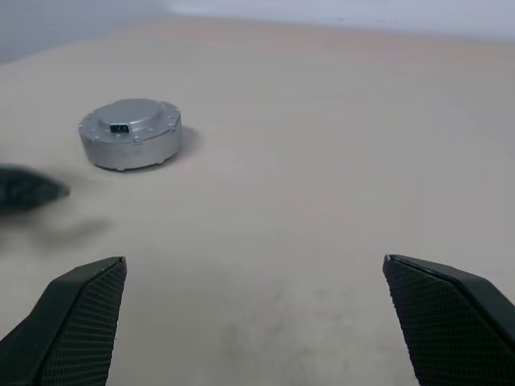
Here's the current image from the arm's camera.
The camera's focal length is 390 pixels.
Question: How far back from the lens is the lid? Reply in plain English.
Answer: From the lens, the lid is about 30.9 centimeters away.

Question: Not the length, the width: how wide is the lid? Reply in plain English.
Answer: Edge to edge, the lid spans 8.4 centimeters.

